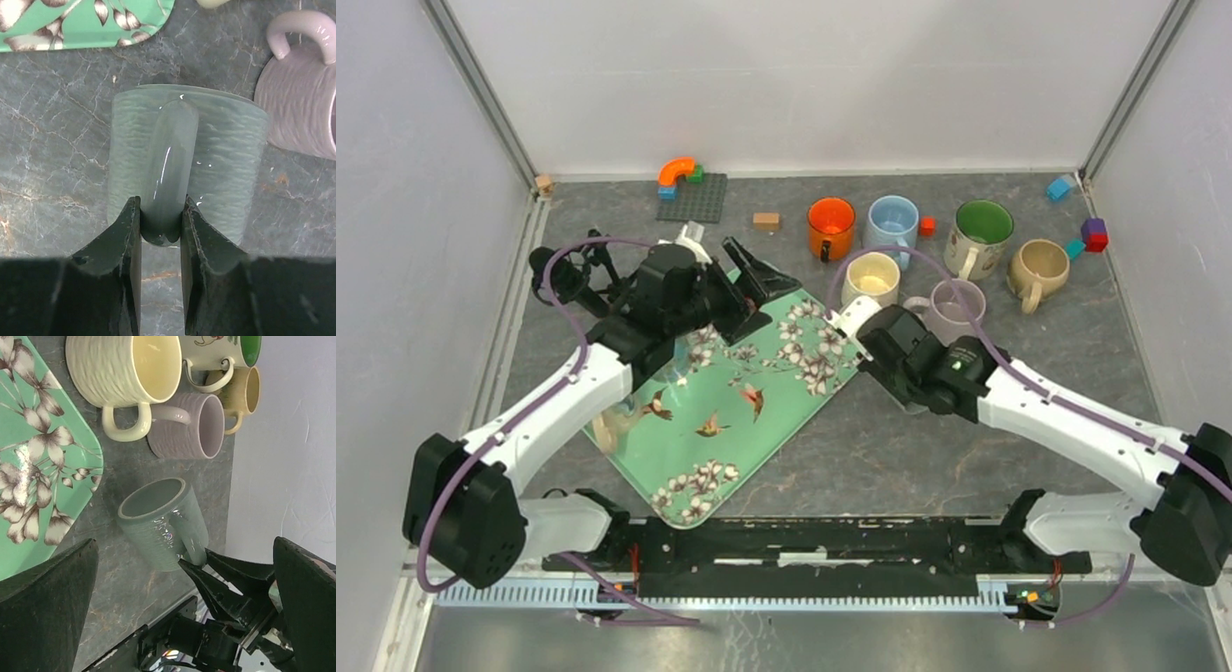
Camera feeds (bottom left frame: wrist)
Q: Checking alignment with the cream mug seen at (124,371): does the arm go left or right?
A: Left
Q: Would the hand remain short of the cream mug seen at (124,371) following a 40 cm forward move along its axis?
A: Nope
